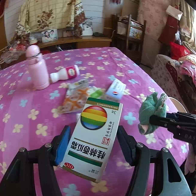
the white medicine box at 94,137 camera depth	3.7 in
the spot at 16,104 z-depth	9.7 in
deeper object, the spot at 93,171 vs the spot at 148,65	the spot at 148,65
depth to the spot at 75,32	44.9 in
